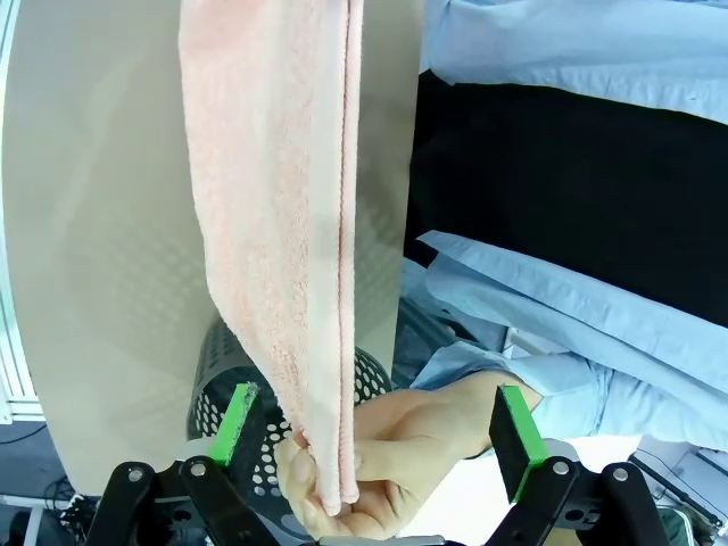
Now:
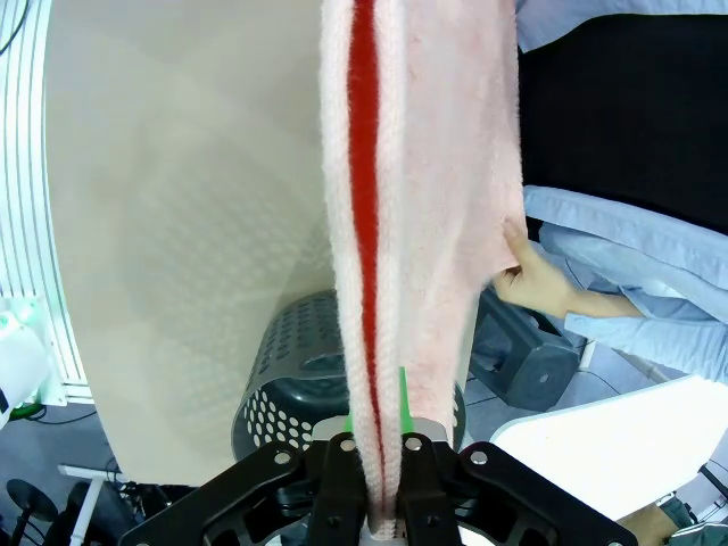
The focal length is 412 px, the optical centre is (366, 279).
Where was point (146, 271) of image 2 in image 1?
[93, 283]
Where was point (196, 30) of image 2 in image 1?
[146, 57]
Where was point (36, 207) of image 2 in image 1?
out of view
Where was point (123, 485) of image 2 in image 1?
[62, 512]
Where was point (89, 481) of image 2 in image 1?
[29, 510]
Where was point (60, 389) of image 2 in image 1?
[6, 407]
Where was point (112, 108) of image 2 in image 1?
[65, 128]
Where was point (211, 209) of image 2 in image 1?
[154, 225]
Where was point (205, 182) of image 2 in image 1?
[150, 199]
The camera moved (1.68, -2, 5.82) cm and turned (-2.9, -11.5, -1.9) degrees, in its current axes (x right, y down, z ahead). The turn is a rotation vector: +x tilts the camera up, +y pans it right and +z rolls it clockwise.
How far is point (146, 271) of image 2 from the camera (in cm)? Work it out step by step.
In image 1: (93, 283)
Lens distortion: too large to triangulate
Estimated depth ≈ 48.0 cm
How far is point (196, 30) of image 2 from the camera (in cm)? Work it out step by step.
In image 1: (146, 57)
Lens distortion: too large to triangulate
Estimated depth ≈ 39.3 cm
